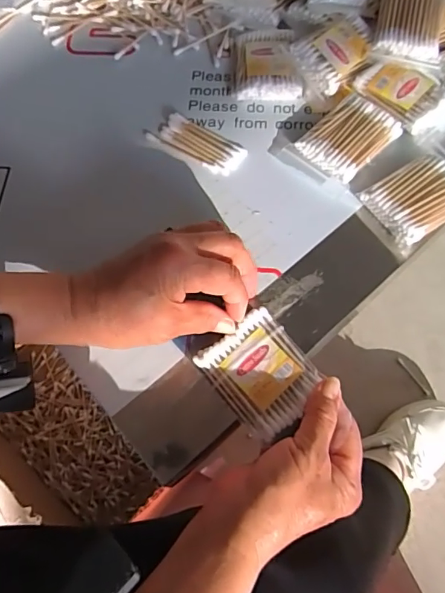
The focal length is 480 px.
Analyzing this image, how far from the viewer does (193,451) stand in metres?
0.32

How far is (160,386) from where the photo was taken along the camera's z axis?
33.8 centimetres

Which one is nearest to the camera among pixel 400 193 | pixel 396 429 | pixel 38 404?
pixel 400 193

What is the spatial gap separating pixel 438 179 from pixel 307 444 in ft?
0.77

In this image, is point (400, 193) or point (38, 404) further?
point (38, 404)

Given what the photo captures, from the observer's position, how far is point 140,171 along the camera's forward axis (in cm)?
41.4

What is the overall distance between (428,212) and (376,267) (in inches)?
2.36

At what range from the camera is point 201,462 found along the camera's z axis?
317 millimetres

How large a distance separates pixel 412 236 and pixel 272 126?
0.16 m

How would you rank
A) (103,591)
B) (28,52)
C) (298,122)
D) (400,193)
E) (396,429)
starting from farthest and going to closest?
1. (396,429)
2. (28,52)
3. (298,122)
4. (400,193)
5. (103,591)

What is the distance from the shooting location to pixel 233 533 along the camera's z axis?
260 millimetres

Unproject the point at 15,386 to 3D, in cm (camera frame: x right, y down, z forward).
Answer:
(-12.9, 5.6, 30.5)

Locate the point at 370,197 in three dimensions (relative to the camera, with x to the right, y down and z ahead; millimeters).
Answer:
(117, -78, 372)

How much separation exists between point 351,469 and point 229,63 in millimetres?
370

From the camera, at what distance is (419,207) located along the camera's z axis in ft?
1.20

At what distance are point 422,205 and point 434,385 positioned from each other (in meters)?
0.51

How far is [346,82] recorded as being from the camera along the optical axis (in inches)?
16.49

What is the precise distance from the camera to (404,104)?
402 mm

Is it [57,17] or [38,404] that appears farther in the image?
[38,404]

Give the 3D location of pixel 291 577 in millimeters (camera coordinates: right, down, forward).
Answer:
(41, 166, 287)

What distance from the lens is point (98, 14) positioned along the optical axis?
46.9 cm

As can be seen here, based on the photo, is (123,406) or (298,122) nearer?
(123,406)

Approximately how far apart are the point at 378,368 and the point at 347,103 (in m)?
0.51
